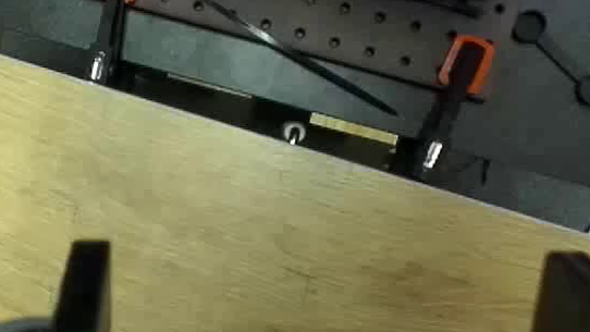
1. Tell me the distance from the camera to the spot at column 184, row 161. No need to be exact.
roughly 19 inches
2. I want the one farther from the camera, the spot at column 3, row 142 or the spot at column 19, row 4.
the spot at column 19, row 4
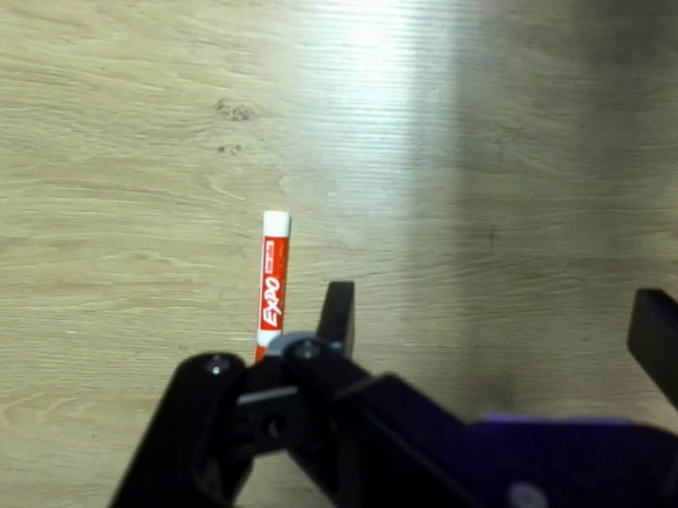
3. Tell me the distance from the camera to the spot at column 192, row 77. No need to be exact.
roughly 15 inches
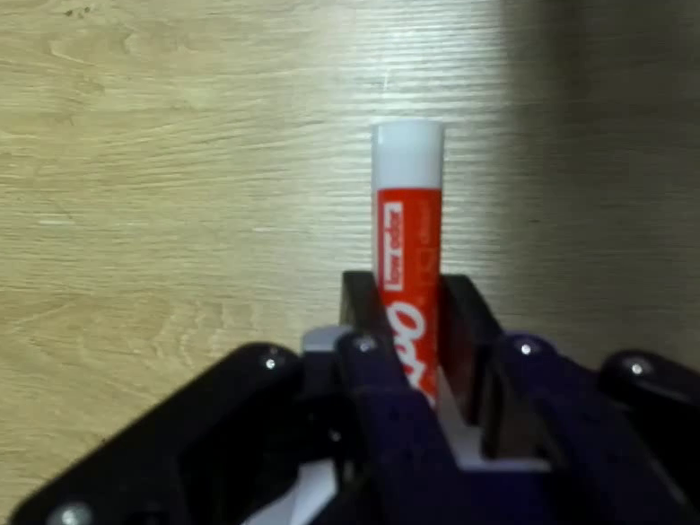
4. Tell me the distance from the camera to the spot at column 117, row 32. No need to be exact.
roughly 15 inches
